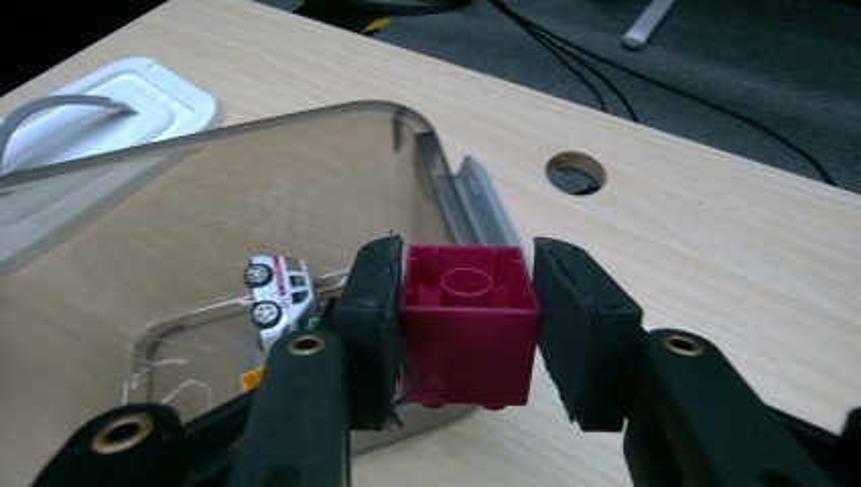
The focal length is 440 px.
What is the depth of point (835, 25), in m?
1.57
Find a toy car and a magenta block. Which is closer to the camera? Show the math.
Toy car: pixel (277, 291), depth ≈ 26.5 cm
Magenta block: pixel (468, 323), depth ≈ 9.4 cm
Comparison: 9.4 < 26.5
Answer: magenta block
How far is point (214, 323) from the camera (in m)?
0.30
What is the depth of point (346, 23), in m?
1.65
